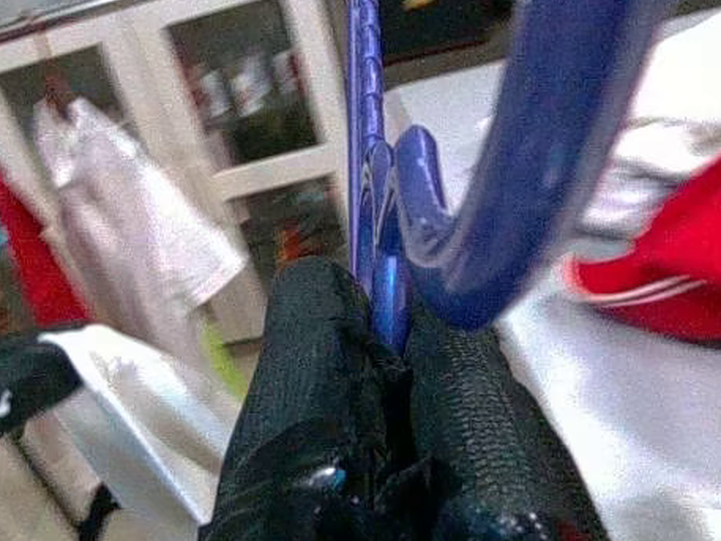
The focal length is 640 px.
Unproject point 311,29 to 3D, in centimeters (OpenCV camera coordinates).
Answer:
(-8.5, -41.3, 107.5)

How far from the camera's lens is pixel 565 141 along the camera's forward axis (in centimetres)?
5.1

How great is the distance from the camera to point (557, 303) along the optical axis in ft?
1.211

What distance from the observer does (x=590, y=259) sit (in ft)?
1.299

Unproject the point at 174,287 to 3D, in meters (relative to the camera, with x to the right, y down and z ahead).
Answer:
(-0.220, 0.021, 0.742)

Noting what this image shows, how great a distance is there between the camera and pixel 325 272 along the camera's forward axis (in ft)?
0.269

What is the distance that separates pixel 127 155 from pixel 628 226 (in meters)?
0.540

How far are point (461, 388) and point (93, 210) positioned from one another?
2.664 feet

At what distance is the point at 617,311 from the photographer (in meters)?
0.320

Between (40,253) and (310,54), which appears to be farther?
(310,54)

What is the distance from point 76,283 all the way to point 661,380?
742mm

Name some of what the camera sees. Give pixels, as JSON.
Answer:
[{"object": "white glass-door cabinet", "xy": [213, 119]}]

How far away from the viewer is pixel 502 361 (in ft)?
0.234

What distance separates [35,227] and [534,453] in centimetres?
88.7

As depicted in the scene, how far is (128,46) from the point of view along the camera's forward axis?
1037 millimetres

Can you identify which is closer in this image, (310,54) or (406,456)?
(406,456)

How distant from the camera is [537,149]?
2.06 inches

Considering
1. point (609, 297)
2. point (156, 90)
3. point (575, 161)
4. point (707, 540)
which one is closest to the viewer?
point (575, 161)
